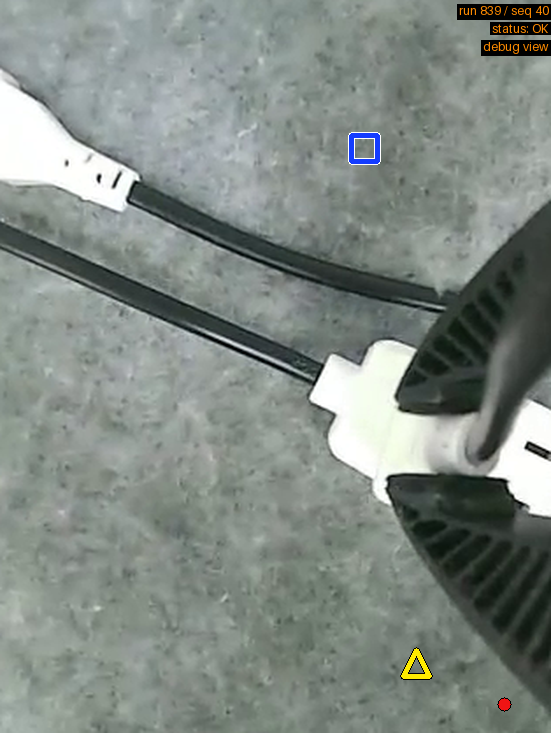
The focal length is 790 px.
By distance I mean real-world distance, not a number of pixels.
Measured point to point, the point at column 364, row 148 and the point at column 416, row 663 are 4.8 in apart.
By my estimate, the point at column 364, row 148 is 7.4 in from the camera.
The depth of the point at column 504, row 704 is 7.4 in.
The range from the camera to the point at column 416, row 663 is 7.4 in.
